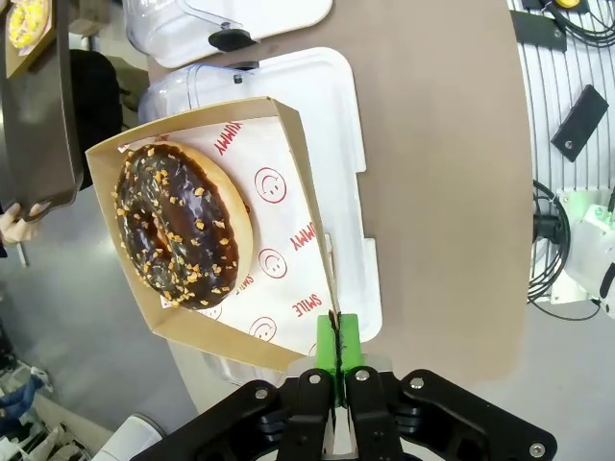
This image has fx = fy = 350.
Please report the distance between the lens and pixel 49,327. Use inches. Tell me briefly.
Pixel 49,327 is at a depth of 99.4 in.
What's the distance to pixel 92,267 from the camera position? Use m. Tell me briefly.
Looking through the camera, pixel 92,267 is about 2.024 m away.
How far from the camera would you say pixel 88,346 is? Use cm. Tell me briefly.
The camera is separated from pixel 88,346 by 235.5 cm.
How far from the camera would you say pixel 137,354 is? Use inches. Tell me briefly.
From where the picture was taken, pixel 137,354 is about 84.8 in away.
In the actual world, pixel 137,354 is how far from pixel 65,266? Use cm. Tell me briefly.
The straight-line distance between pixel 137,354 and pixel 65,266 is 84.8 cm.
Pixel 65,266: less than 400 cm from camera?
Yes
